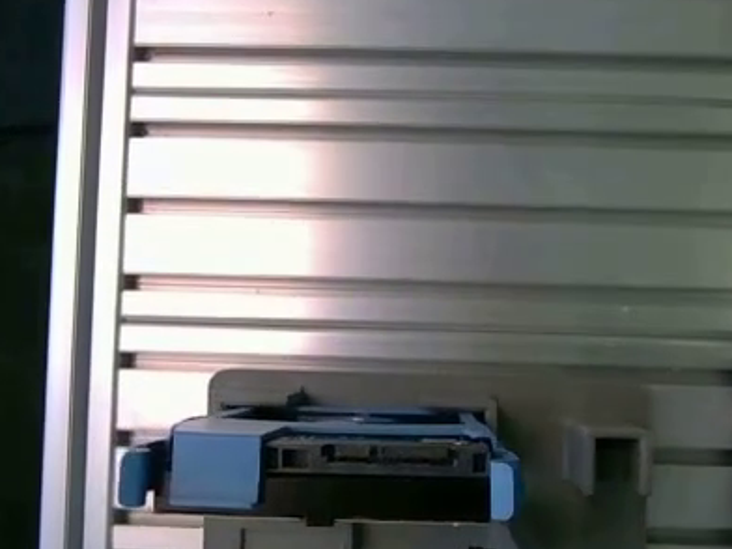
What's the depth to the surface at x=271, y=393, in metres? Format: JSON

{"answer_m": 0.365}

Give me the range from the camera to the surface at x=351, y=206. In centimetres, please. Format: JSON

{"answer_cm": 38.0}

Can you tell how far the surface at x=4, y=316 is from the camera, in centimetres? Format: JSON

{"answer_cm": 122.6}

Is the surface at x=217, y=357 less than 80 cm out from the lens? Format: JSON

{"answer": true}

